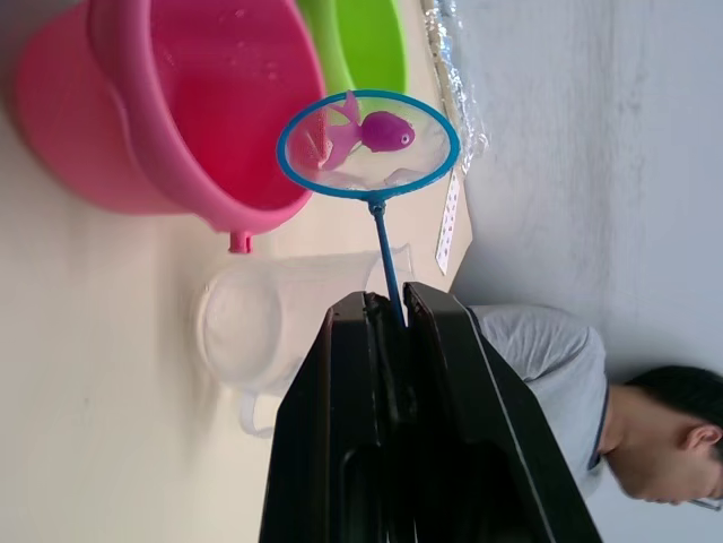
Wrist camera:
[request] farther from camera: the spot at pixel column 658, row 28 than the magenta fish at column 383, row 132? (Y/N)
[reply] Y
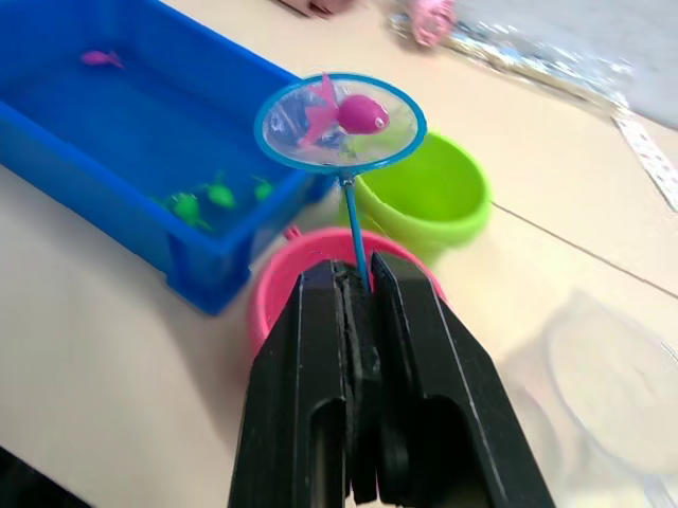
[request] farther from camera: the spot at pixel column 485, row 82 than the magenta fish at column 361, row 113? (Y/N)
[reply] Y
